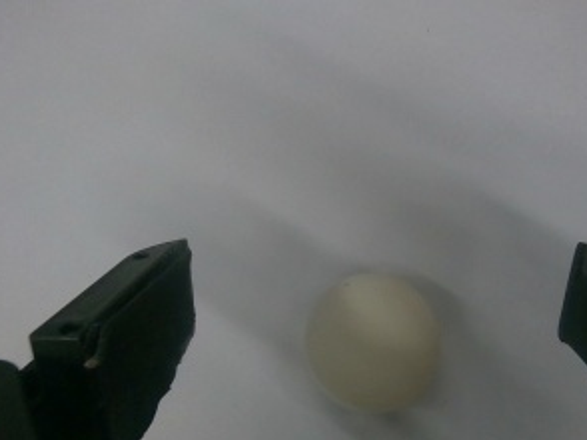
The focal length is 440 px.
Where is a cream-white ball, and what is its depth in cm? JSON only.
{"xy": [372, 329], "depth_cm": 14.9}
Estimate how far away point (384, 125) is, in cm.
17.0
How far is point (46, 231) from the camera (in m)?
0.164
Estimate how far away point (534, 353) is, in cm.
14.6
